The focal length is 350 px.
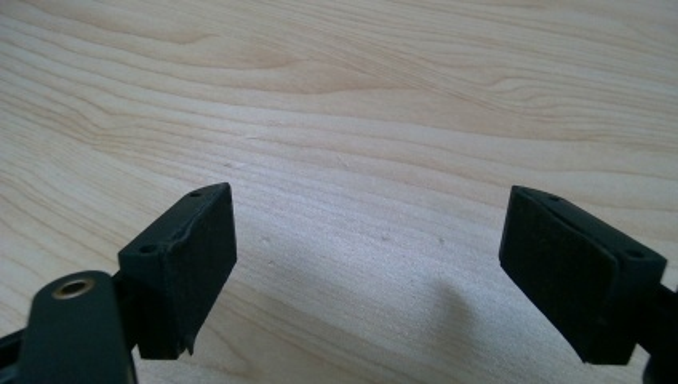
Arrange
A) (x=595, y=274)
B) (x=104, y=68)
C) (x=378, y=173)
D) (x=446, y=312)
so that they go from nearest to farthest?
(x=595, y=274), (x=446, y=312), (x=378, y=173), (x=104, y=68)

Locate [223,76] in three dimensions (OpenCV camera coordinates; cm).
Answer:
(-5.5, -5.7, 16.8)

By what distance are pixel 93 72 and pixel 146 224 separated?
0.095 metres

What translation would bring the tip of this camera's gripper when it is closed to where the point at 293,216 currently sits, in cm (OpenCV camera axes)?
(-2.5, 0.1, 1.7)

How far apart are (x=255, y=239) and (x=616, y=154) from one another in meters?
0.153

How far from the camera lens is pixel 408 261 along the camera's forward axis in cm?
12.1

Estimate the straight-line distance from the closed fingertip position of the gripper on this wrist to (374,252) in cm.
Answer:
1.7

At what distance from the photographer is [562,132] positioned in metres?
0.153

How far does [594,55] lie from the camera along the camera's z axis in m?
0.180

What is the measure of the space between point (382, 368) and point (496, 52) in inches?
6.42

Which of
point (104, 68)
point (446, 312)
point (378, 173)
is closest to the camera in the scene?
point (446, 312)

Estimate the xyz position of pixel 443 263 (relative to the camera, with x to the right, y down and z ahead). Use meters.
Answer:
(0.037, 0.024, 0.121)

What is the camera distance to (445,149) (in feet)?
0.480

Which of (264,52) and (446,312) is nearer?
(446,312)

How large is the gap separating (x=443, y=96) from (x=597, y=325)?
11.9 centimetres

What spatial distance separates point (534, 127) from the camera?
0.154 meters

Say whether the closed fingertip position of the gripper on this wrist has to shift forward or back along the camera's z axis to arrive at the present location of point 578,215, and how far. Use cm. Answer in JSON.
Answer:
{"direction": "back", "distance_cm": 3.4}

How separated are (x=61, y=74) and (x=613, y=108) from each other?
0.865 feet

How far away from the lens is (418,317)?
0.111 meters

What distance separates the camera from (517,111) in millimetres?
158

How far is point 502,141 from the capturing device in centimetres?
14.9

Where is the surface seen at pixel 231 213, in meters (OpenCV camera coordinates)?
(-0.029, 0.006, 0.095)

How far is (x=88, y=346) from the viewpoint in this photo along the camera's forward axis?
0.049 m

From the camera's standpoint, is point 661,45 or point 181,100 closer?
point 181,100

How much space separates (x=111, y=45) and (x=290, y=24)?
0.307ft

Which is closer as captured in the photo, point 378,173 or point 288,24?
point 378,173

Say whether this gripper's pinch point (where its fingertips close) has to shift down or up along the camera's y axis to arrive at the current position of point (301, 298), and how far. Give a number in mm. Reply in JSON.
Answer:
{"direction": "down", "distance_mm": 26}
